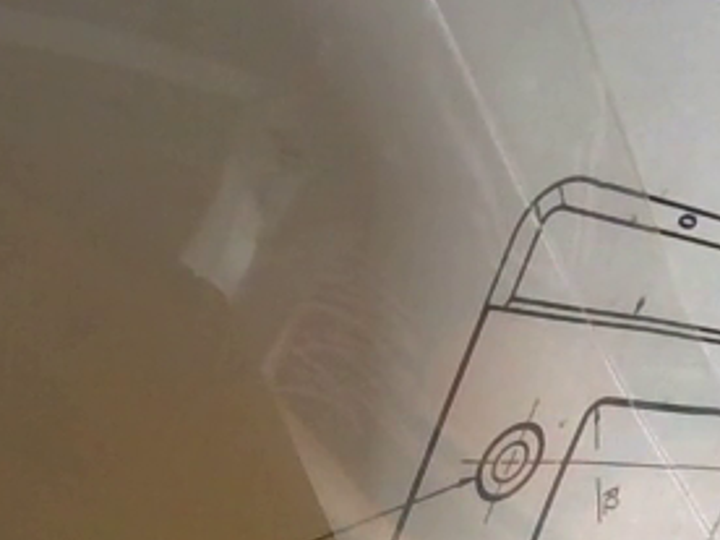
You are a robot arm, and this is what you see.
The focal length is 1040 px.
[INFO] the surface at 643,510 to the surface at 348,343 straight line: 48 millimetres
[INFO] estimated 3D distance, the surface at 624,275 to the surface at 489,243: 18 millimetres
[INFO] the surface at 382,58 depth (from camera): 71 millimetres
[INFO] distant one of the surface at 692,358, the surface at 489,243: the surface at 692,358
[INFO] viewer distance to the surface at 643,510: 110 millimetres
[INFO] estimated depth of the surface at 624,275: 94 millimetres
